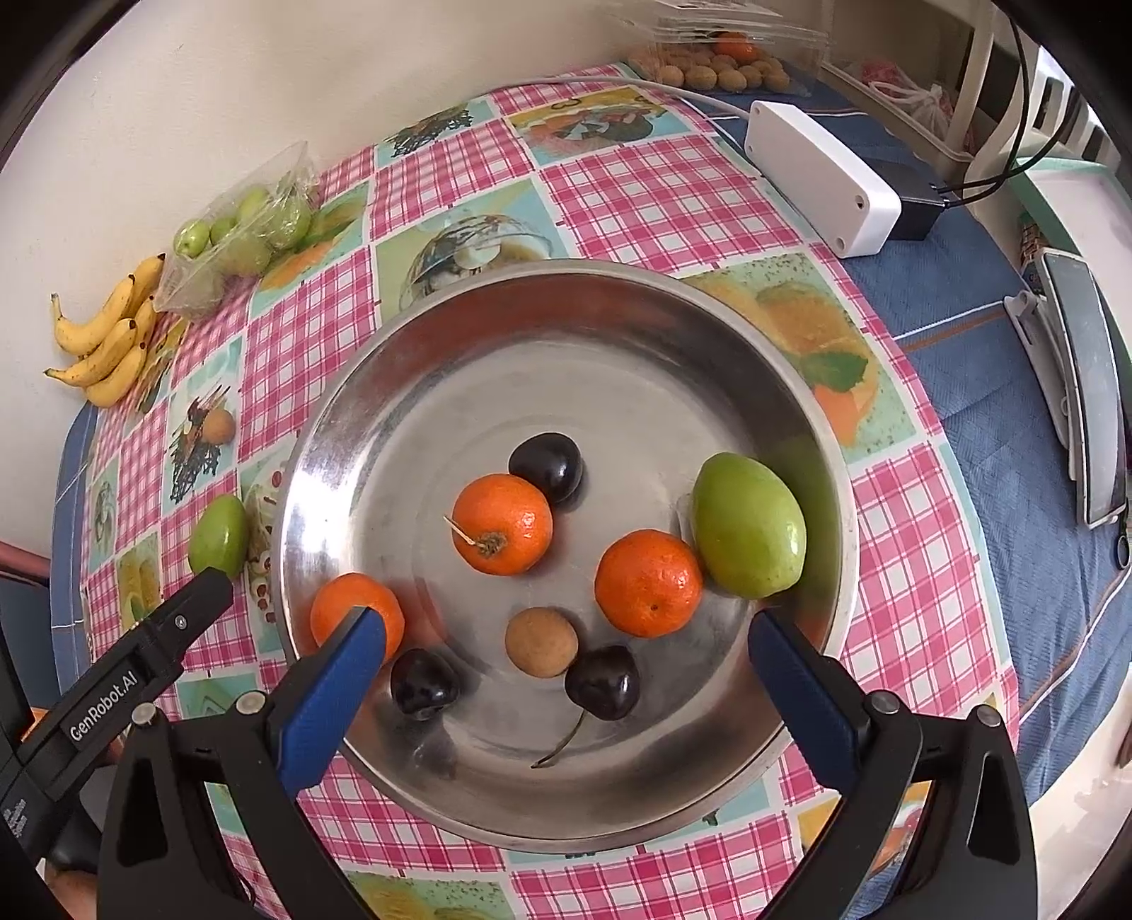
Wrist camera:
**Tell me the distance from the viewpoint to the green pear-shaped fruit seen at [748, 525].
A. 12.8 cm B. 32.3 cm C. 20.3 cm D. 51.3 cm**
A

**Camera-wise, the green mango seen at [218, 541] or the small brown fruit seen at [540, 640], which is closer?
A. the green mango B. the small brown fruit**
B

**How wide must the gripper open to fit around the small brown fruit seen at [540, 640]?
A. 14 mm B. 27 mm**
B

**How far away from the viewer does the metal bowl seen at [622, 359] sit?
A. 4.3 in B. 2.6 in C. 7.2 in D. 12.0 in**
C

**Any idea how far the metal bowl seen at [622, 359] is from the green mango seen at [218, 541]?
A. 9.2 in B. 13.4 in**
A

